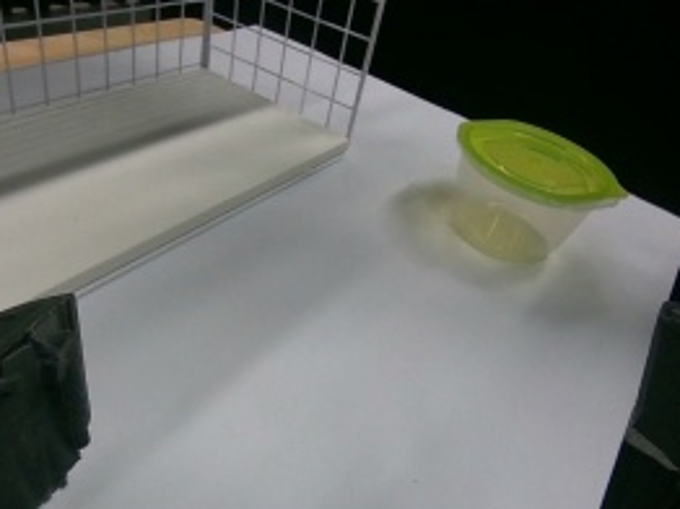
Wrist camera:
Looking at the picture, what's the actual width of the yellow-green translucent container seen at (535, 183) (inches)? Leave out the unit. 3.7
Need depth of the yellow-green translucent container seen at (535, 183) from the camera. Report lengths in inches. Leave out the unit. 13.6
